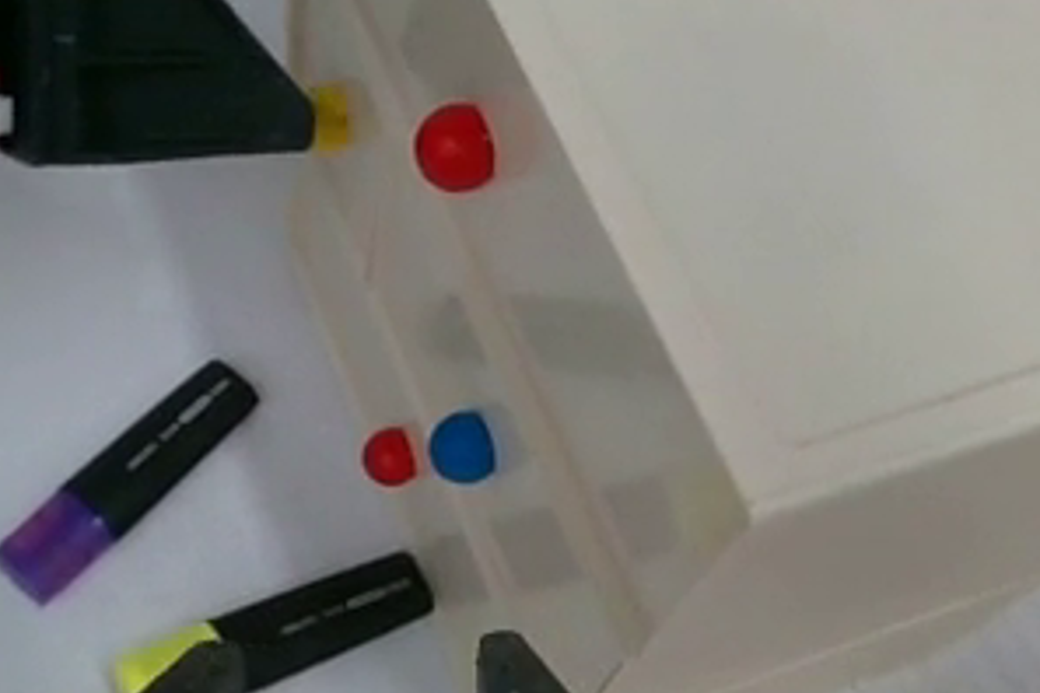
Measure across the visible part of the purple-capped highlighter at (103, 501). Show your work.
True span ≈ 10.4 cm
Endpoints: (15, 583), (239, 377)
Span in the image = sqrt((239 - 15)^2 + (583 - 377)^2) = 304 px
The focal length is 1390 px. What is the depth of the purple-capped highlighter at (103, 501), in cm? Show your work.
Distance from the camera = focal length * true span / span in the image = 1390 * 10.4 / 304 = 47.6 cm
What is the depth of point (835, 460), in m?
0.23
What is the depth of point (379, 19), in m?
0.34
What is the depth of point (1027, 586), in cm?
40.3
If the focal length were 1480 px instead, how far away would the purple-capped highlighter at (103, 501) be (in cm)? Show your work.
Distance from the camera = focal length * true span / span in the image = 1480 * 10.4 / 304 = 50.6 cm
